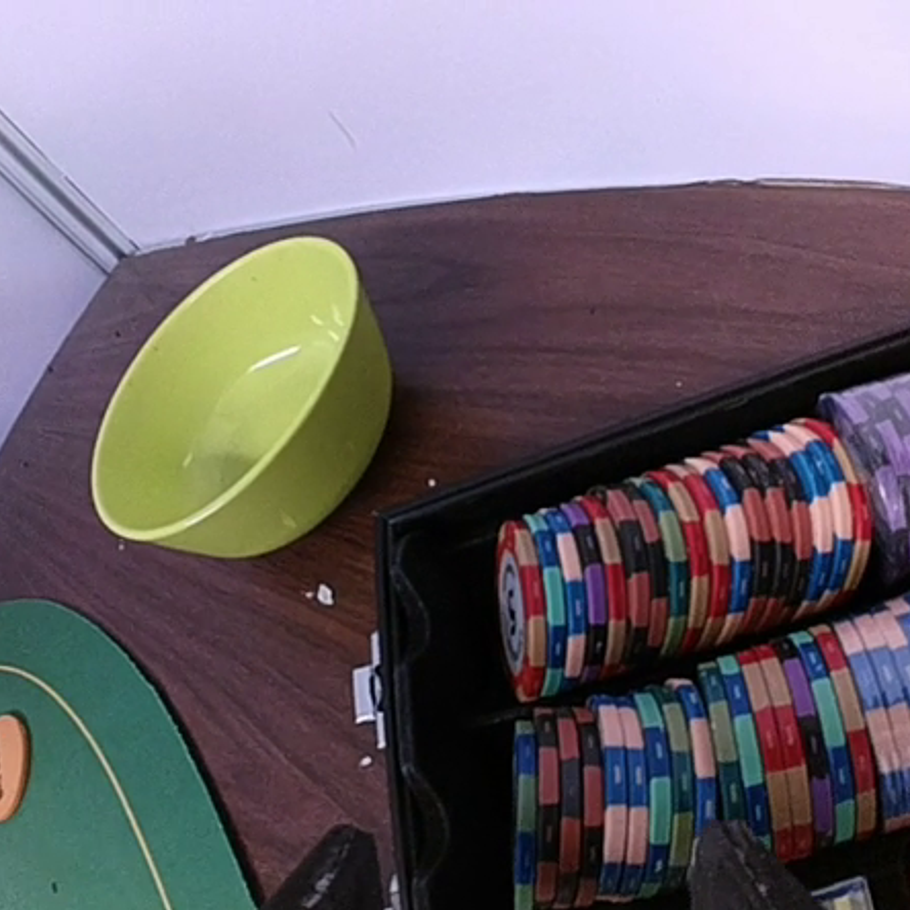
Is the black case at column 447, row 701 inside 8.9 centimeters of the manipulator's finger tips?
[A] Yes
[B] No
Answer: [A]
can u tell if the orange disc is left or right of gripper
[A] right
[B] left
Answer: [B]
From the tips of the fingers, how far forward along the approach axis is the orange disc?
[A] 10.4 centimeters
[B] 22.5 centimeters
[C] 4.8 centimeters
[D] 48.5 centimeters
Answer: [A]
